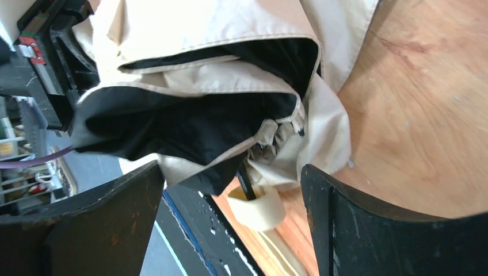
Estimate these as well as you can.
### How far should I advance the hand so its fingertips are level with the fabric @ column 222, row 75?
around 1.2 cm

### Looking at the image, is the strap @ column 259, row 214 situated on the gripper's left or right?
right

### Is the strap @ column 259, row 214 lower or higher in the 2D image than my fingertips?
lower

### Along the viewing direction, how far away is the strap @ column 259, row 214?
around 17.4 cm

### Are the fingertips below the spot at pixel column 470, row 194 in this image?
no

